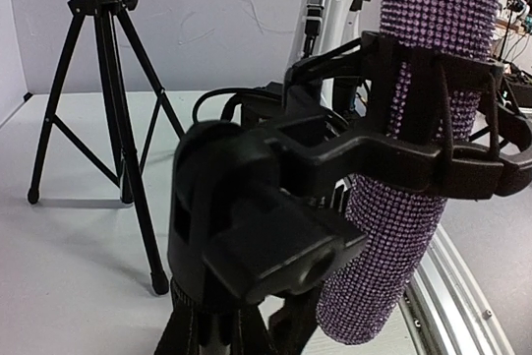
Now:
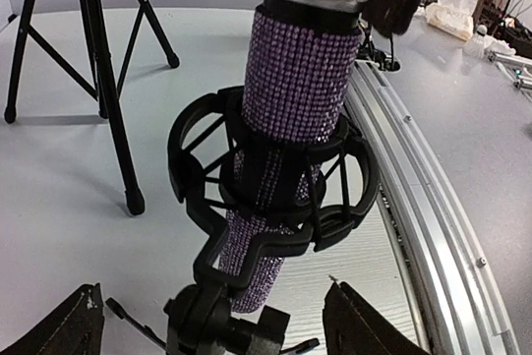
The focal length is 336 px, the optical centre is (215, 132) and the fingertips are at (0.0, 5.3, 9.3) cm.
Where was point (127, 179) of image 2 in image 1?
[152, 262]
